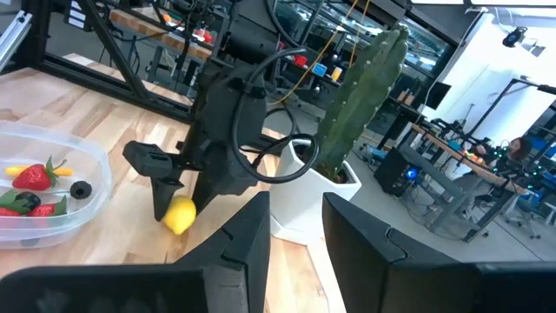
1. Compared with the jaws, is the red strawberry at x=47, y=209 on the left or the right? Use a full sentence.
Aligning the TCP with the red strawberry at x=47, y=209 requires a shift to the left.
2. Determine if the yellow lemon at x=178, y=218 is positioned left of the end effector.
Yes
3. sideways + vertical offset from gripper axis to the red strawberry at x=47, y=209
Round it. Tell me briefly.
Move 25 centimetres left and 10 centimetres down.
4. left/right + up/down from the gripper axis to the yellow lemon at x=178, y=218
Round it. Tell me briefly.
Go 14 centimetres left and 15 centimetres down.
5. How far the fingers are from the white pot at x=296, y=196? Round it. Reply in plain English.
Straight-line range from the fingertips to the white pot at x=296, y=196: 34 centimetres.
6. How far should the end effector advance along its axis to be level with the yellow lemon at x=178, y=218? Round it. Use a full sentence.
Depth-wise, along the approach, the yellow lemon at x=178, y=218 lies in front of the fingers by 21 centimetres.
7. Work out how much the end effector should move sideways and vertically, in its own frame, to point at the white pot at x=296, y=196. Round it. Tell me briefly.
Move 2 centimetres right and 16 centimetres down.
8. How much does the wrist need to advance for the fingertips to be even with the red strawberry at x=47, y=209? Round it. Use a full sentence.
The approach depth from the fingertips to the red strawberry at x=47, y=209 is about 16 centimetres.
